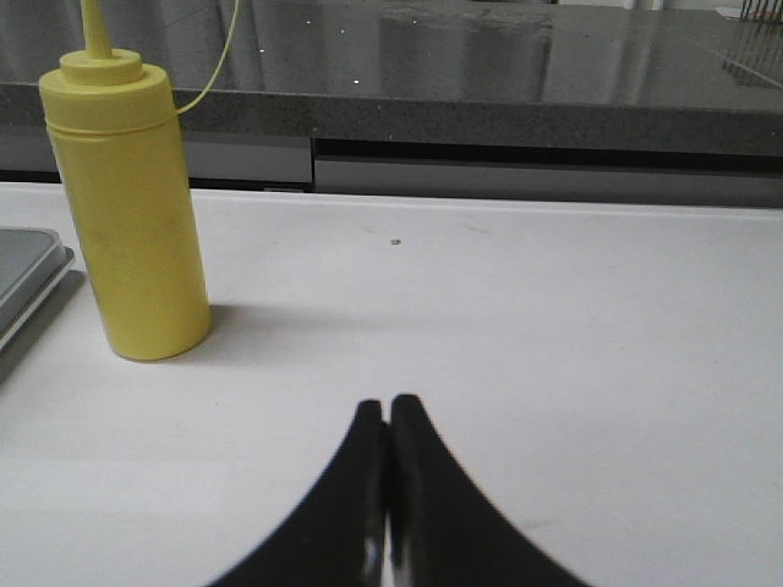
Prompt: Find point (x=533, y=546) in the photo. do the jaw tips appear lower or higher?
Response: higher

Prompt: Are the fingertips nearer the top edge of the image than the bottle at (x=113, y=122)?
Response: no

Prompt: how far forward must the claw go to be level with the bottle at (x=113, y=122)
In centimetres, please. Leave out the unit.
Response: 19.5

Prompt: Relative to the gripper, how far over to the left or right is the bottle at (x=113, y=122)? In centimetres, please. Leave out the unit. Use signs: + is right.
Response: -13.4

